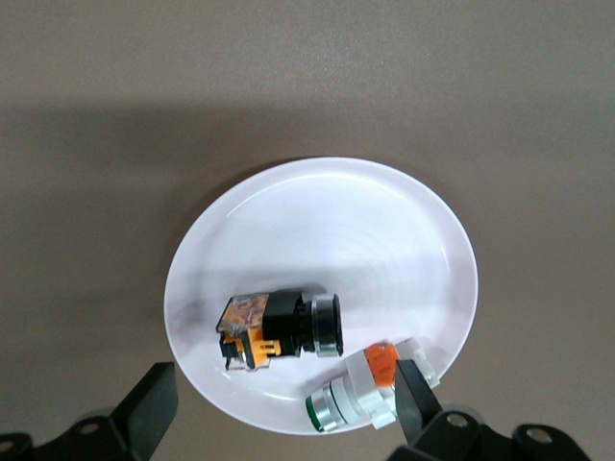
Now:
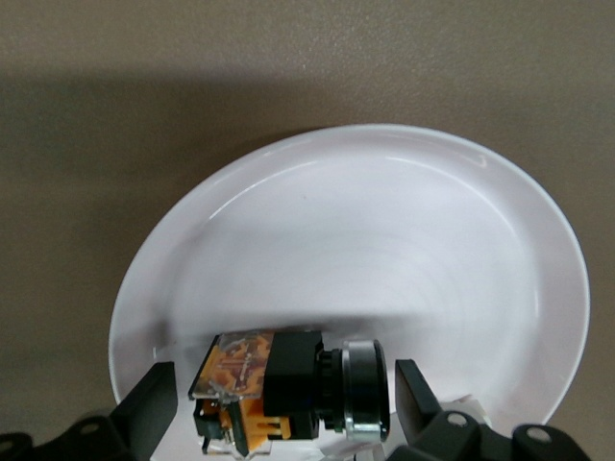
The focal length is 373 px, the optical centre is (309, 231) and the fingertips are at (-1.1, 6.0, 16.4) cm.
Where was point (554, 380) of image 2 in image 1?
[464, 323]
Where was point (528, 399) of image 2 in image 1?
[450, 336]
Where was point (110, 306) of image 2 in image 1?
[164, 277]
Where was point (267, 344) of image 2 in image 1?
[264, 300]
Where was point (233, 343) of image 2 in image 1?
[242, 301]
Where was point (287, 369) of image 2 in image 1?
[277, 312]
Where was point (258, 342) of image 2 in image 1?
[259, 300]
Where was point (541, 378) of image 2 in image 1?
[457, 321]
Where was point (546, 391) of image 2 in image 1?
[460, 330]
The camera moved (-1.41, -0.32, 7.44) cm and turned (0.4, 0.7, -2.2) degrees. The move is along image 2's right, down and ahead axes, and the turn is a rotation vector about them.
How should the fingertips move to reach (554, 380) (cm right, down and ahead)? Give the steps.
Match in image 1: (464, 323)
Lens distortion: small
Corrected for the turn = (464, 323) rotated by (-0.4, -0.7, 2.2) degrees = (455, 331)
Shift in x = 455 − 554 = -99 px
Pixels from centre = 455 − 309 = 146 px
Depth = (focal length × move right − pixels from centre × move ahead) ÷ shift = (373 × (-1.41) − 146 × 7.44) ÷ (-99) = (-525.93 − 1086.24) ÷ (-99) = -1612.17 ÷ (-99) = 16.3 cm
Right of the camera = (x − centre x) × depth ÷ focal length = (554 − 309) × 16.3 ÷ 373 = 10.7 cm
Down from the camera = (y − centre y) × depth ÷ focal length = (380 − 231) × 16.3 ÷ 373 = 6.5 cm
From the fingertips = (right, down, depth) − fingertips = (10.7, 6.5, 16.3) − (-1.1, 6.0, 16.4) = (11.8, 0.5, -0.1) cm
Between the fingers? no
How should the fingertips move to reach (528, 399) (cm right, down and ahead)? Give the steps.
Match in image 1: (450, 336)
Lens distortion: small
Corrected for the turn = (450, 336) rotated by (-0.4, -0.7, 2.2) degrees = (441, 344)
Shift in x = 441 − 528 = -87 px
Pixels from centre = 441 − 309 = 132 px
Depth = (focal length × move right − pixels from centre × move ahead) ÷ shift = (373 × (-1.41) − 132 × 7.44) ÷ (-87) = (-525.93 − 982.08) ÷ (-87) = -1508.01 ÷ (-87) = 17.3 cm
Right of the camera ≈ 10.3 cm
Down from the camera ≈ 7.9 cm
From the fingertips = (right, down, depth) − fingertips = (10.3, 7.9, 17.3) − (-1.1, 6.0, 16.4) = (11.4, 1.9, 0.9) cm
Between the fingers? no
